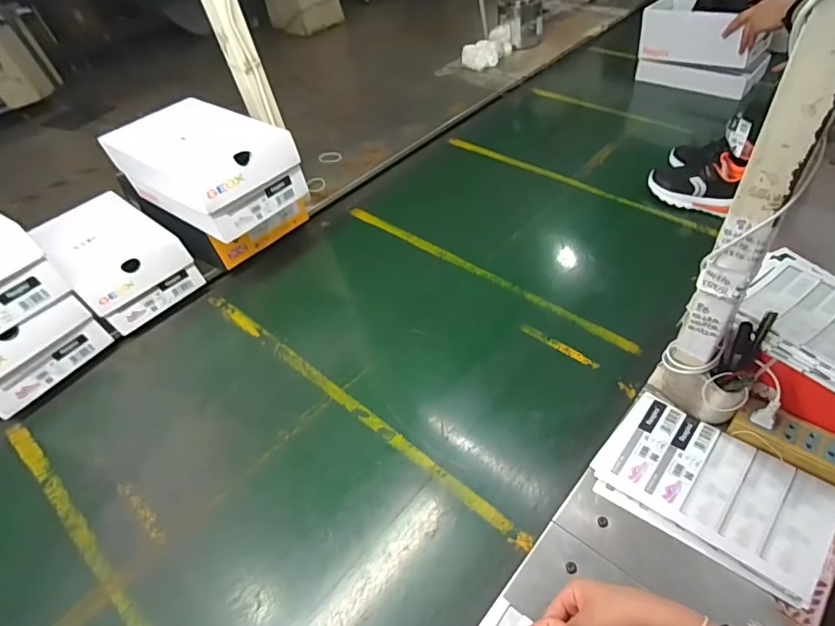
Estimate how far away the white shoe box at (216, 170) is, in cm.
79.8
